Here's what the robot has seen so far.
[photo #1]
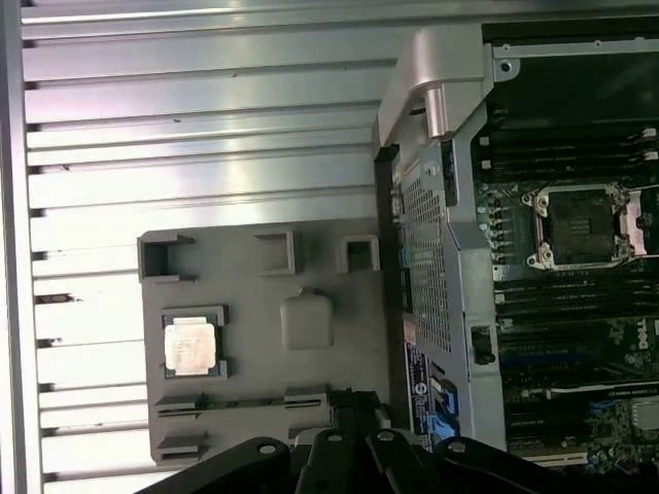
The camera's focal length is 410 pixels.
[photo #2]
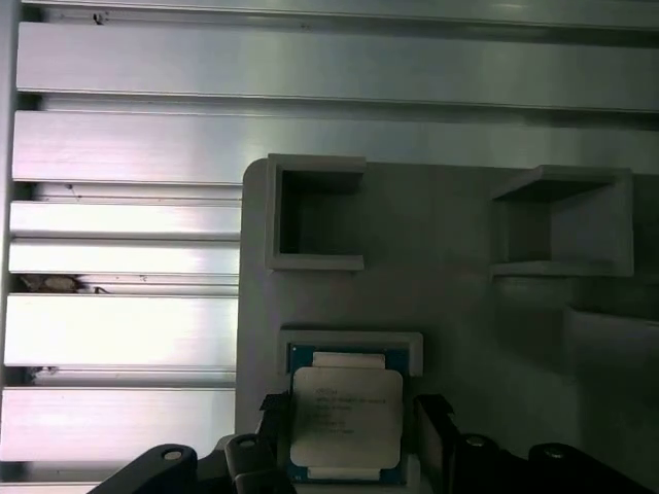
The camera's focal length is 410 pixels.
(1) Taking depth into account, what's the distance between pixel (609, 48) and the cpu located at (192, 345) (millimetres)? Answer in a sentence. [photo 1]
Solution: The distance separating pixel (609, 48) and the cpu located at (192, 345) is roughly 354 millimeters.
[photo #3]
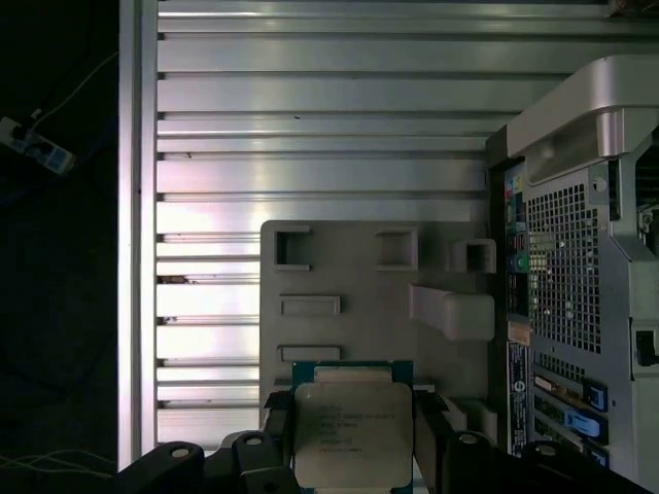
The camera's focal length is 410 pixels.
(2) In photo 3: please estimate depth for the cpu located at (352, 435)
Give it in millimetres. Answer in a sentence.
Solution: The distance between the lens and the cpu located at (352, 435) is 142 millimeters.
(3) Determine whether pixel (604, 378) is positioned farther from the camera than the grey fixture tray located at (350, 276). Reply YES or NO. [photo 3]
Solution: NO
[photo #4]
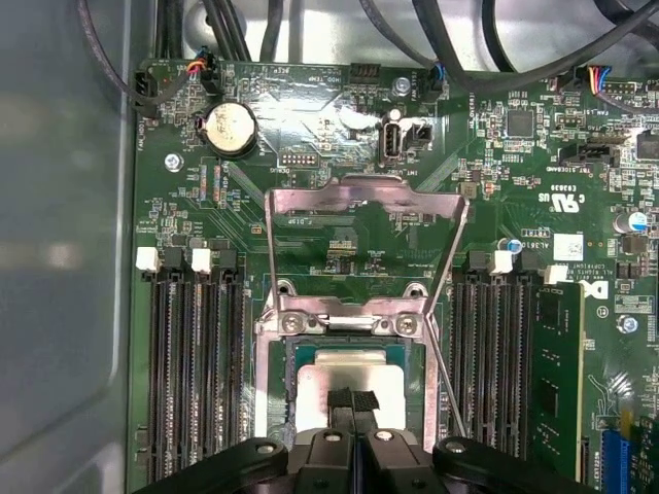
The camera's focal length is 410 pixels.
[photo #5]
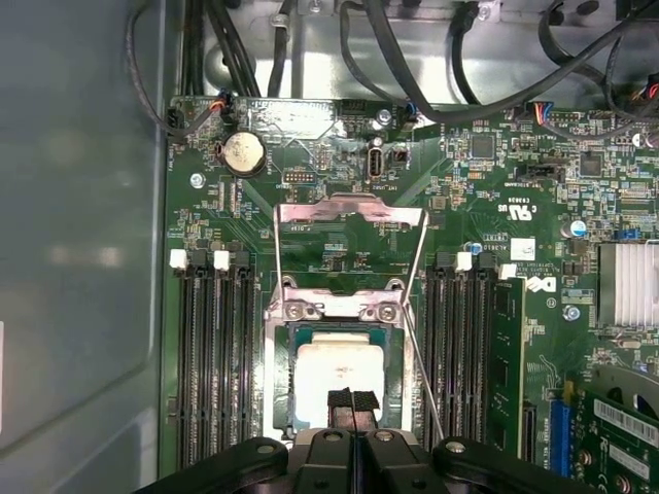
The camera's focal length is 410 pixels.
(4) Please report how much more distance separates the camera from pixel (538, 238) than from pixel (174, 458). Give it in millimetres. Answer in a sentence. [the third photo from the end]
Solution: The distance from the camera to pixel (538, 238) minus the distance to pixel (174, 458) comes out to 229 millimeters.
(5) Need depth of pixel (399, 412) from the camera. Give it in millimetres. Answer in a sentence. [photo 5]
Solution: Pixel (399, 412) has a depth from the camera of 210 millimeters.
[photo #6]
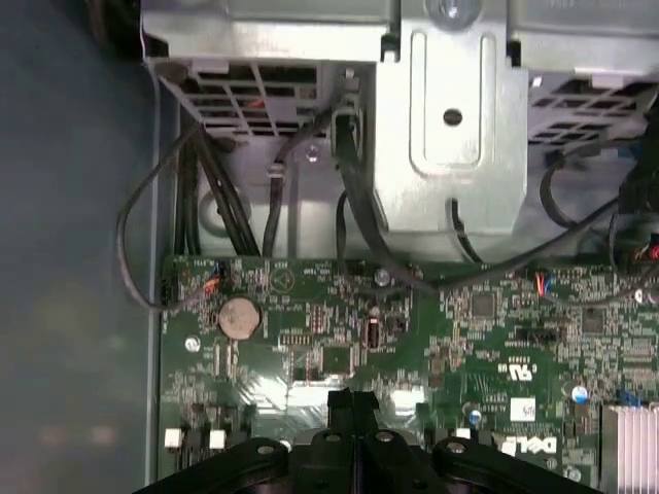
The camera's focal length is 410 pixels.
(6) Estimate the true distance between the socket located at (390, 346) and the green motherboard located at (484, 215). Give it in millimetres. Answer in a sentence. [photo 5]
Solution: The Euclidean distance from the socket located at (390, 346) to the green motherboard located at (484, 215) measures 84 millimeters.
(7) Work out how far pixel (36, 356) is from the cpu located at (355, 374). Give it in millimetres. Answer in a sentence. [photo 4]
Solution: The 3D distance between pixel (36, 356) and the cpu located at (355, 374) comes to 107 millimeters.
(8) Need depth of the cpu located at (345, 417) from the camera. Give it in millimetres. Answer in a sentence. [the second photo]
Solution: The cpu located at (345, 417) sits 156 millimeters from the camera.
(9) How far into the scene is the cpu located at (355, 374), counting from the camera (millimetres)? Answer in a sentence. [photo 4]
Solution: The cpu located at (355, 374) lies at roughly 163 millimeters from the camera.
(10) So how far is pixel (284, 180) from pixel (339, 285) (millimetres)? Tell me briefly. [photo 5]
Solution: Straight-line distance, pixel (284, 180) to pixel (339, 285): 62 millimeters.
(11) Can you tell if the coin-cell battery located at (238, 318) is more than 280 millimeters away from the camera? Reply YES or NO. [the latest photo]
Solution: NO
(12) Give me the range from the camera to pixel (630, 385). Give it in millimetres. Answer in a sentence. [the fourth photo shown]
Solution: The camera is separated from pixel (630, 385) by 175 millimeters.
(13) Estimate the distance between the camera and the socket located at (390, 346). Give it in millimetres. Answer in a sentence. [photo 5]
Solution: Measured from the camera, the socket located at (390, 346) is 208 millimeters away.
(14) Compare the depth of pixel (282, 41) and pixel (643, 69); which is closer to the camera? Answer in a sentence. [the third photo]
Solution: When pixel (282, 41) and pixel (643, 69) are compared by distance to the camera, the closer is pixel (643, 69).
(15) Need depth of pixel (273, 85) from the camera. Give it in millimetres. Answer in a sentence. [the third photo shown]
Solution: The range from the camera to pixel (273, 85) is 396 millimeters.
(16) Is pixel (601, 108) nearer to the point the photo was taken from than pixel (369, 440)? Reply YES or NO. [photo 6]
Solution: NO
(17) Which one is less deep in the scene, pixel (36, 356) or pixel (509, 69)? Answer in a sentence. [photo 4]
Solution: Of pixel (36, 356) and pixel (509, 69), nearest the camera position is pixel (36, 356).
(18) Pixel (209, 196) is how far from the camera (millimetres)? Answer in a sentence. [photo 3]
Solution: Seen from the camera, pixel (209, 196) lies at a depth of 393 millimeters.
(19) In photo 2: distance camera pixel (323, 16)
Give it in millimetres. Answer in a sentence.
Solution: Looking through the camera, pixel (323, 16) is about 184 millimeters away.
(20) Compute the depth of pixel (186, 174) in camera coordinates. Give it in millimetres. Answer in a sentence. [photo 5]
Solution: From where the picture was taken, pixel (186, 174) is about 211 millimeters away.
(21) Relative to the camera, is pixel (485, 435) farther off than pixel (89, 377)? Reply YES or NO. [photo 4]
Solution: YES
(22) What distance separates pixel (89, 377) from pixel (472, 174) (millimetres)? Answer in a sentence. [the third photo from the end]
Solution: Going straight from pixel (89, 377) to pixel (472, 174) covers 168 millimeters.
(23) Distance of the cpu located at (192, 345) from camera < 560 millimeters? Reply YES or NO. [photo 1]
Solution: YES
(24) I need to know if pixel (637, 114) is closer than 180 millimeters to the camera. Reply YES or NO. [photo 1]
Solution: NO
